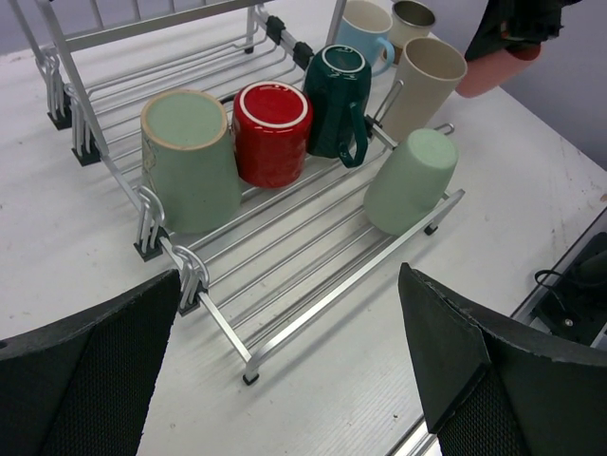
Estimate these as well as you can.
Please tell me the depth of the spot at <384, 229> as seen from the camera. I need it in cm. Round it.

42 cm

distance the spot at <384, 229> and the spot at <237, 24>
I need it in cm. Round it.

47 cm

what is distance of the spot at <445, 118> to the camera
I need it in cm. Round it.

62 cm

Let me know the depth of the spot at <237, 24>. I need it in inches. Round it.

25 in

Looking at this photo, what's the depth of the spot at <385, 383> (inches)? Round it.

15 in

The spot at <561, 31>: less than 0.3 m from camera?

no

